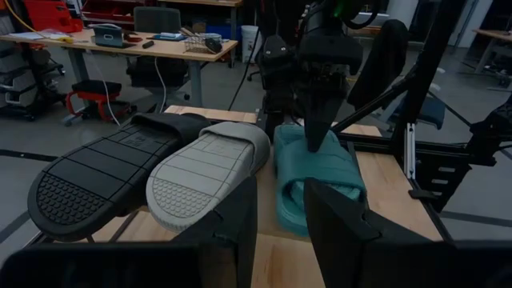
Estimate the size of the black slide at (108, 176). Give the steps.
Real size: about 25.6 cm
Endpoints: (33, 219), (207, 121)
Size in pixels = sqrt((207 - 33)^2 + (219 - 121)^2) = 200 px
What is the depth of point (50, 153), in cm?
227.4
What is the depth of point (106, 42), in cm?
211.2
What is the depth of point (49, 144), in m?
2.391
